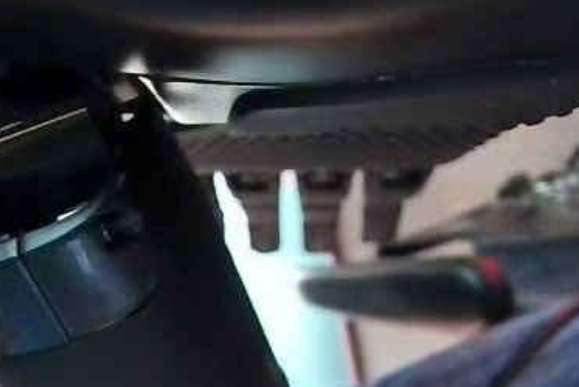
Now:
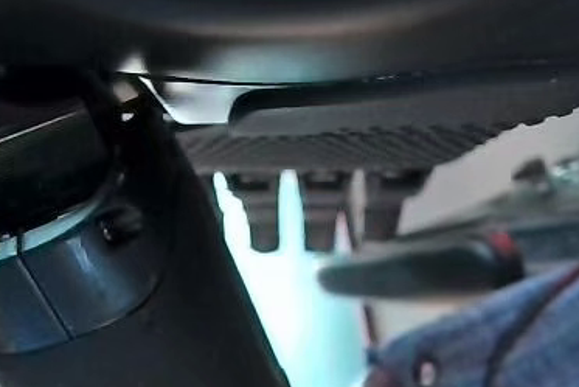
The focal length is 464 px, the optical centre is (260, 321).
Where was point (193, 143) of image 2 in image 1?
on the gripper
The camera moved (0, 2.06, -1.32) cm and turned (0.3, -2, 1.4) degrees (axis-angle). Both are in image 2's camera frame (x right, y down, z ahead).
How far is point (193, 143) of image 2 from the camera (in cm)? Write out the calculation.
Same point in image 1: it moves with the camera, so can't triangulate
Depth ~ 8.6 cm
